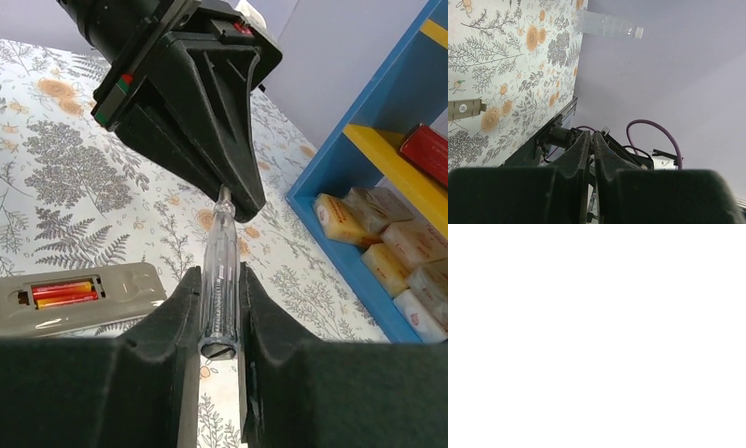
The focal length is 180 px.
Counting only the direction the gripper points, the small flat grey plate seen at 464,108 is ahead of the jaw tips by 0.069 m.
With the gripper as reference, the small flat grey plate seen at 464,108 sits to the left.
